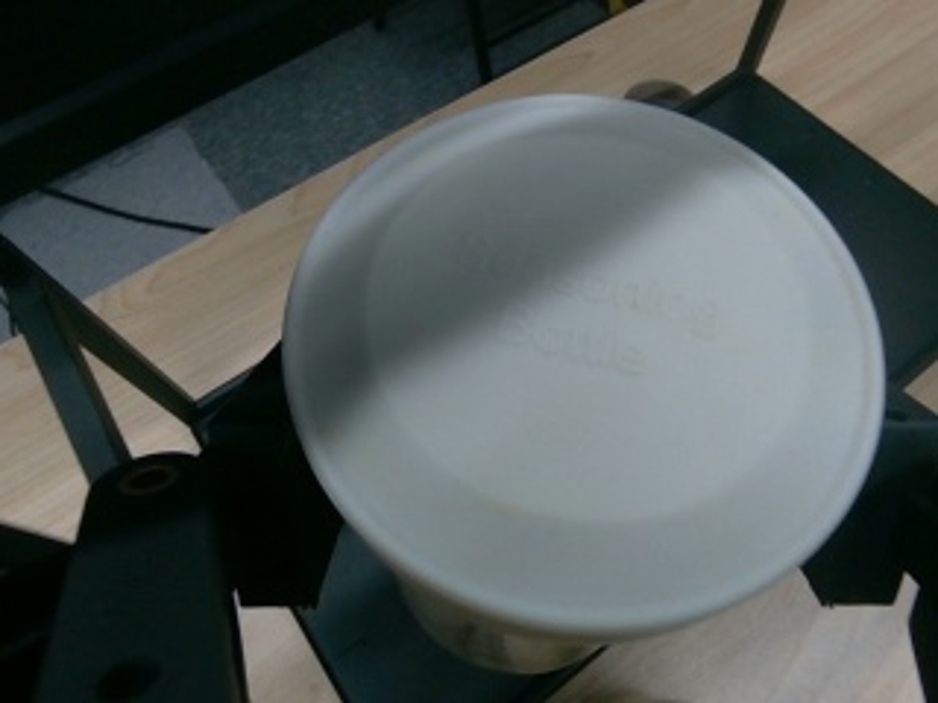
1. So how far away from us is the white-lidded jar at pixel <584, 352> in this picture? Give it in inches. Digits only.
2.9
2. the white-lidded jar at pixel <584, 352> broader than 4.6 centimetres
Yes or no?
yes
